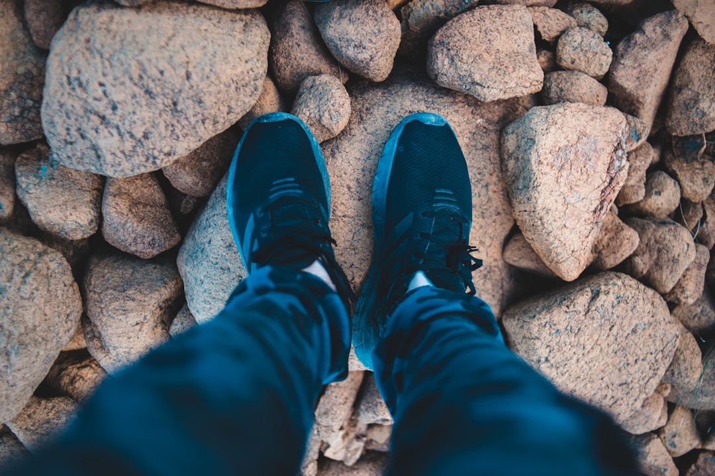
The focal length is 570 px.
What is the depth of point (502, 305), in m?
0.71
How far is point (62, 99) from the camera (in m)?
0.52
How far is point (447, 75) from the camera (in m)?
0.62
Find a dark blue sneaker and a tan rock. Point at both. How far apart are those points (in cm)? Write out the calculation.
Dark blue sneaker: at (414, 222), depth ≈ 64.5 cm
Tan rock: at (564, 178), depth ≈ 61.3 cm
Offset in the image plane ≈ 16.3 cm
Depth offset = 64.5 - 61.3 = 3.2 cm
Straight-line distance = sqrt(offset in the image plane^2 + depth offset^2) = sqrt(16.3^2 + 3.2^2) = 16.6 cm
